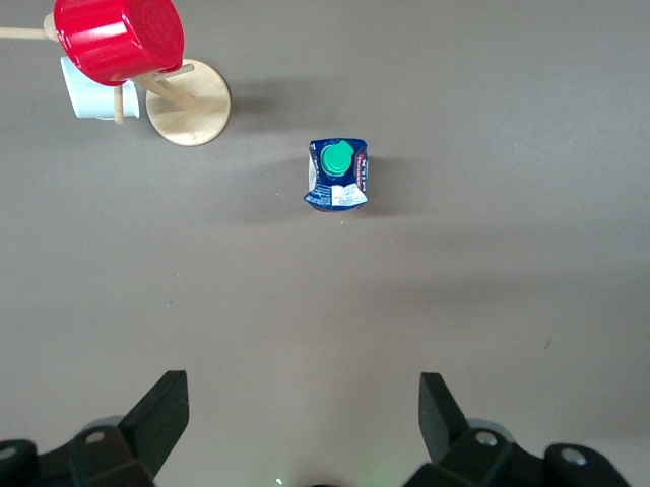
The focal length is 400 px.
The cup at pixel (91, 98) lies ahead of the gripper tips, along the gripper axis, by 11.1 inches.
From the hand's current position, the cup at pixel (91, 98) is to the left.
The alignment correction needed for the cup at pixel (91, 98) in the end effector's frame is 9.8 inches left and 7.9 inches up.
